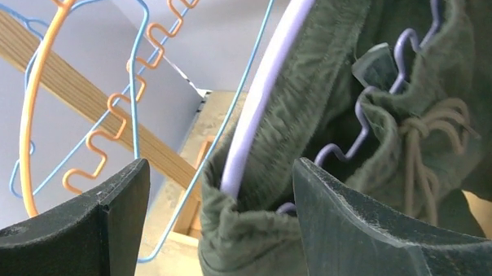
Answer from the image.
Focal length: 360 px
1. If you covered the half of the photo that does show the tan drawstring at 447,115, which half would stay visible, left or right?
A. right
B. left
B
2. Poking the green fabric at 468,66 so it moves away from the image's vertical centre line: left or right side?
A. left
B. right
A
